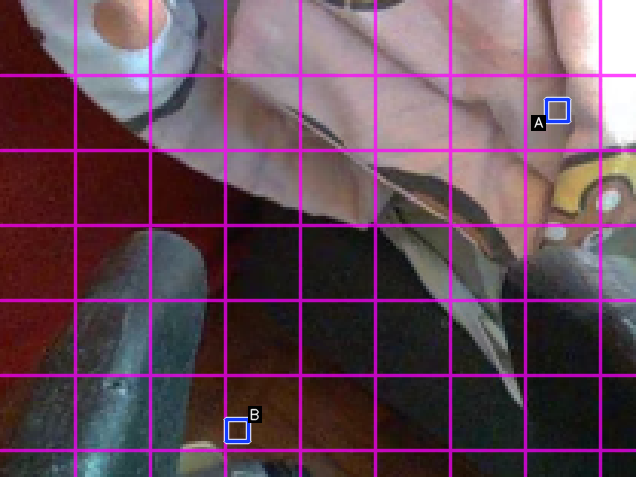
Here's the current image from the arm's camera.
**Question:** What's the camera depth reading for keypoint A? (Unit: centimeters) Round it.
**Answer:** ~26 cm

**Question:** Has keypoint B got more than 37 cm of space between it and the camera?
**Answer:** yes

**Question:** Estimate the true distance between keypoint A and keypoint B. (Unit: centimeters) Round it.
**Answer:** ~44 cm

